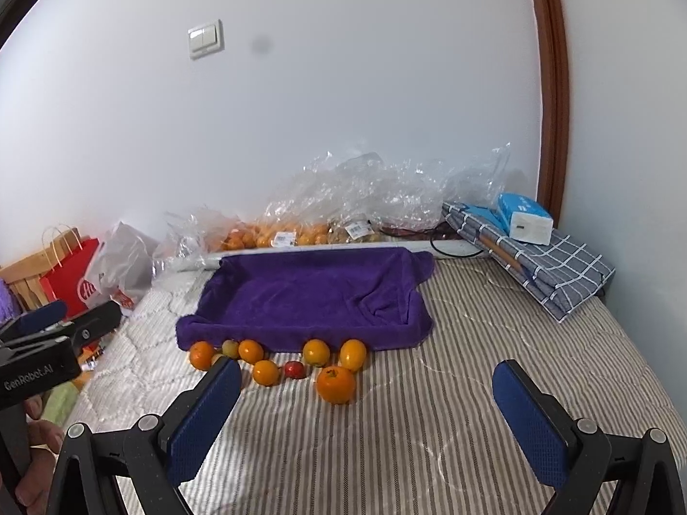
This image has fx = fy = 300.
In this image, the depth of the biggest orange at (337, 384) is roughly 30.3 cm.
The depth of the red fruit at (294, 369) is 33.9 cm.
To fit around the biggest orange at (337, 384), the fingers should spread 4.5 cm.
